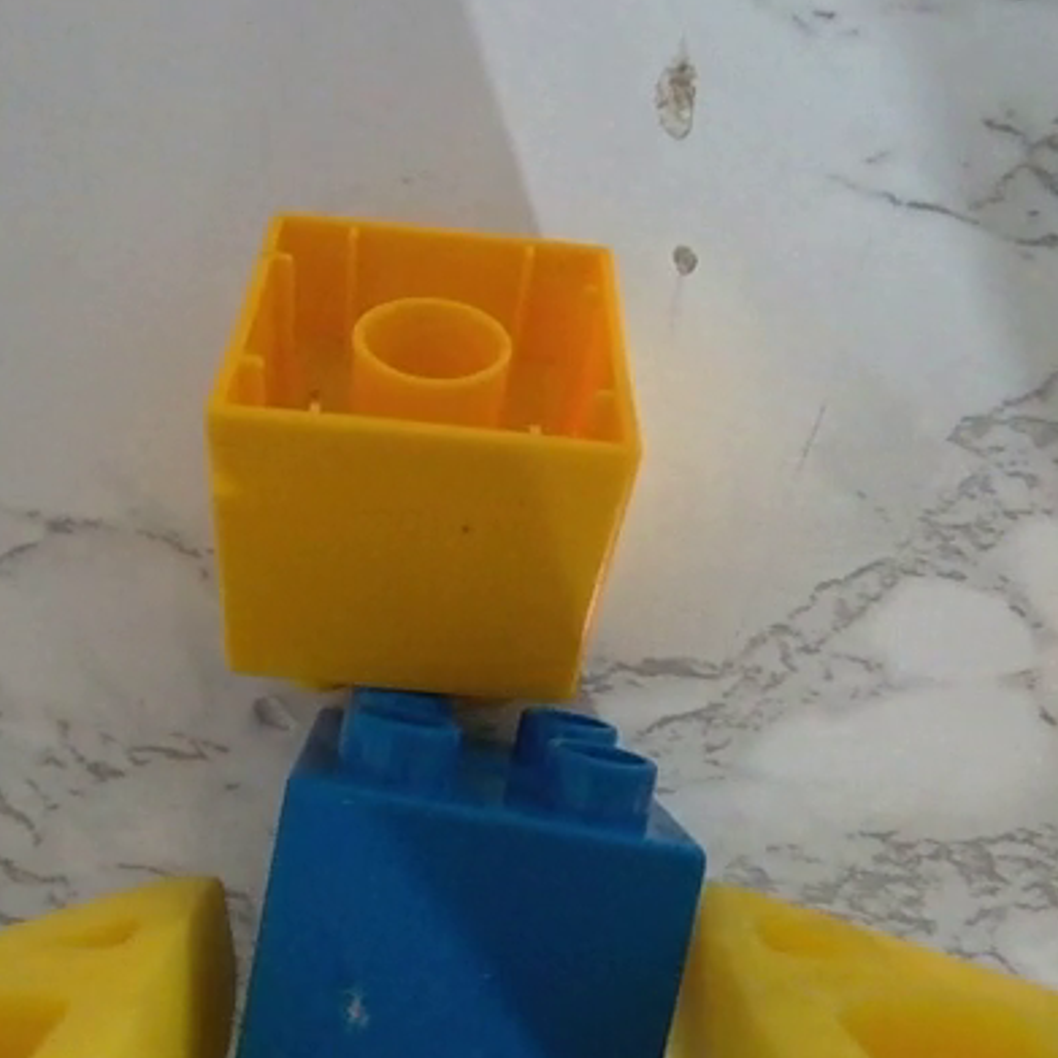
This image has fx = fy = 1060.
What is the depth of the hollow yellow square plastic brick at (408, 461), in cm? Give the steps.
Real size ≈ 3.1 cm
Opposite edges: (206, 439), (631, 486)
Apparent size = √((631 - 206)² + (486 - 439)²) = 428 px
Distance = focal length × real size / apparent size = 1060 × 3.1 / 428 = 7.7 cm
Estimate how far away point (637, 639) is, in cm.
10.8
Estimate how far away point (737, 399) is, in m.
0.11
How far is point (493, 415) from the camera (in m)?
0.09
